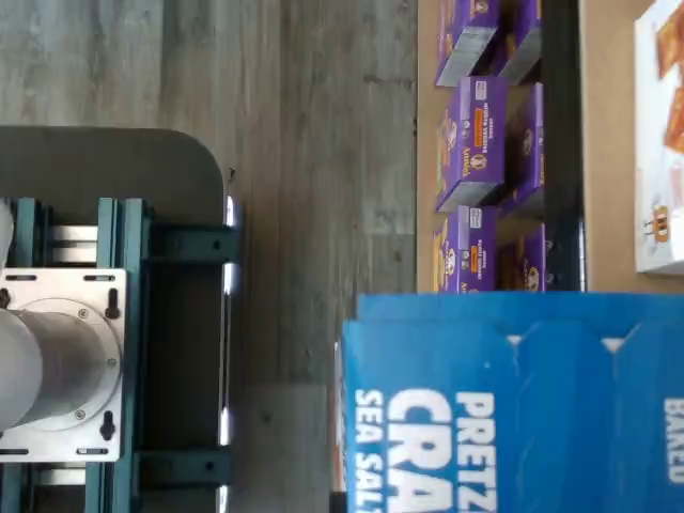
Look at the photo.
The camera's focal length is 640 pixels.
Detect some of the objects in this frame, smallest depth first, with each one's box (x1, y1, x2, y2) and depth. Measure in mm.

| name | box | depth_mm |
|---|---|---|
| white snack box | [635, 0, 684, 274] | 316 |
| purple box | [433, 206, 497, 293] | 797 |
| purple box | [436, 77, 507, 213] | 817 |
| purple box | [435, 0, 500, 87] | 849 |
| purple box | [500, 83, 545, 217] | 863 |
| purple box | [498, 224, 546, 292] | 866 |
| purple box | [500, 0, 542, 84] | 899 |

